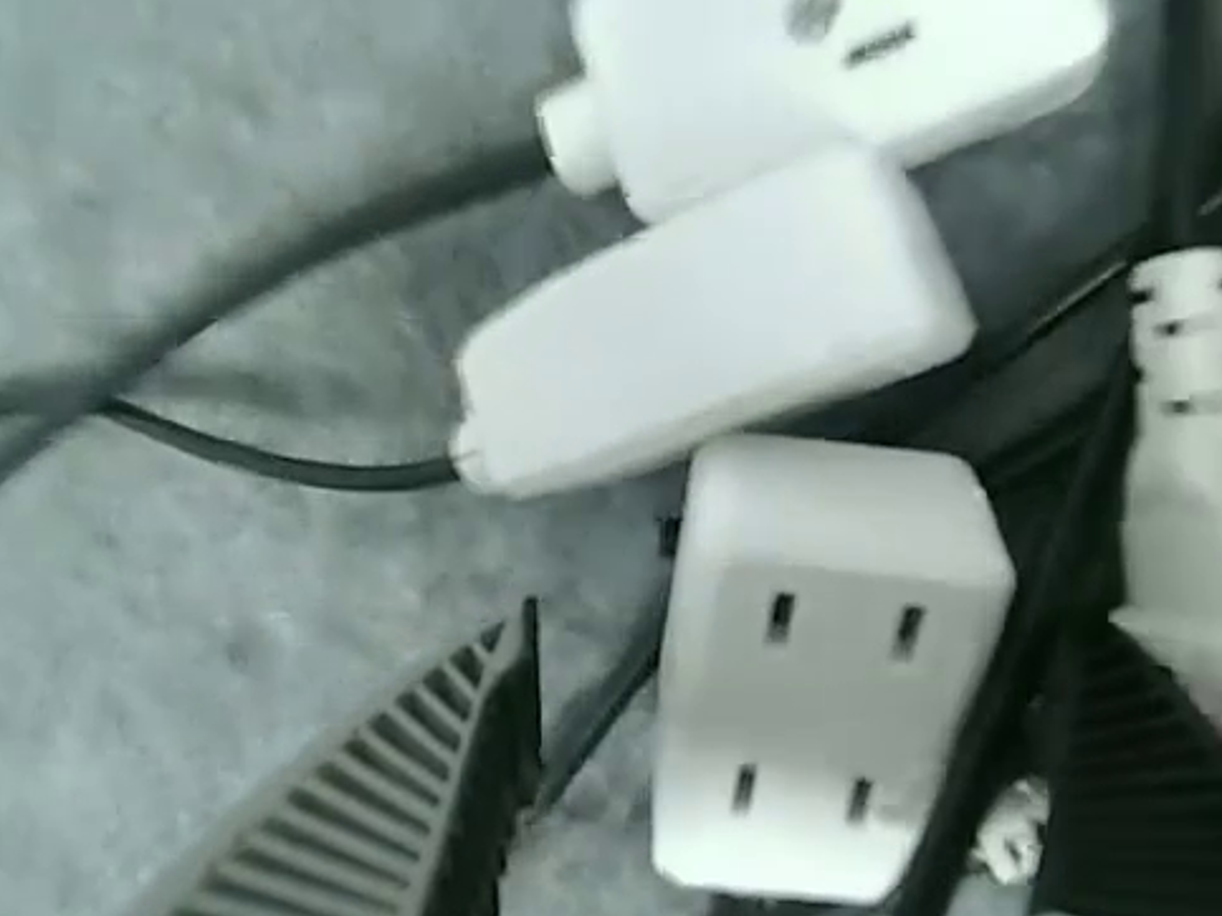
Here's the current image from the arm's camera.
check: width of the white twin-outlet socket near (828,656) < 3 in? Yes.
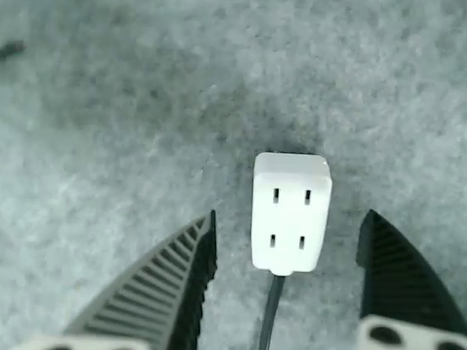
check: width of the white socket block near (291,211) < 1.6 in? Yes.
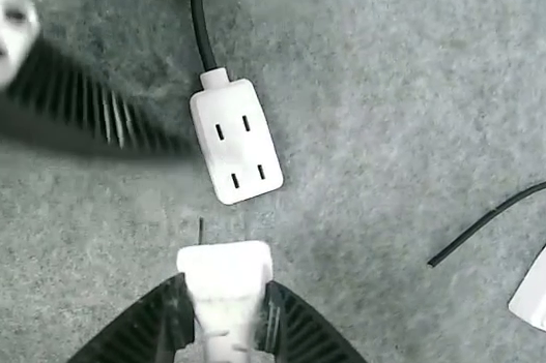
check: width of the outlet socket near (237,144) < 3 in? Yes.
